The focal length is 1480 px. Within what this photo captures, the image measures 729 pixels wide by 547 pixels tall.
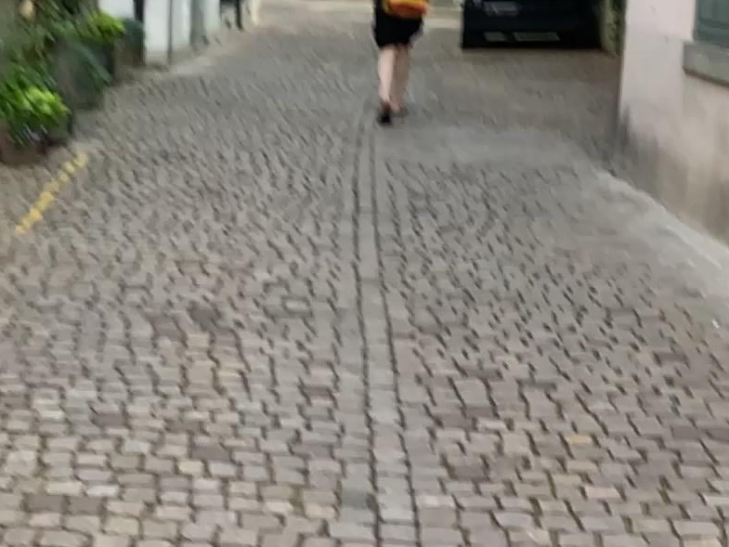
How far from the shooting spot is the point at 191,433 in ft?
13.7

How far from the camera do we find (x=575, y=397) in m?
4.72

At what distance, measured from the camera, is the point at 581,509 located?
385 centimetres

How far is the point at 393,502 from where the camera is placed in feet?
12.5
